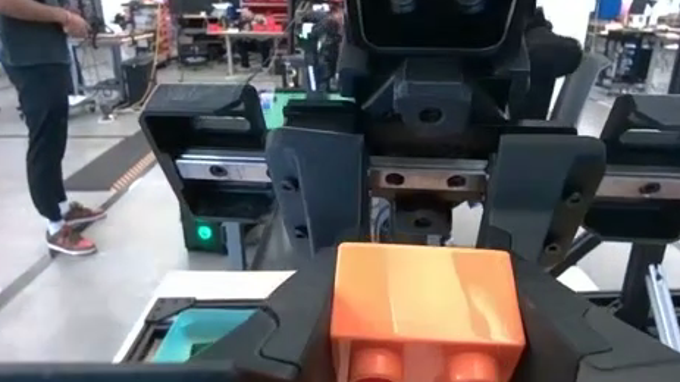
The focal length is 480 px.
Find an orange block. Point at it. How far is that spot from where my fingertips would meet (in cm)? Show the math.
Where the fingertips would meet: pixel (413, 272), depth ≈ 11.0 cm
Orange block: pixel (426, 325), depth ≈ 8.2 cm
Forward = object depth - fingertip depth = 8.2 - 11.0 = -2.8 cm
Right of the fingertips ≈ 0.0 cm
Down from the fingertips ≈ 0.4 cm
Straight-line distance = sqrt(forward^2 + right^2 + down^2) = sqrt((-2.8)^2 + 0.0^2 + 0.4^2) = 2.8 cm
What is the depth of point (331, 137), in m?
0.154
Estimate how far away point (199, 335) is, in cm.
66.3
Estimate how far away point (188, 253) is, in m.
2.703
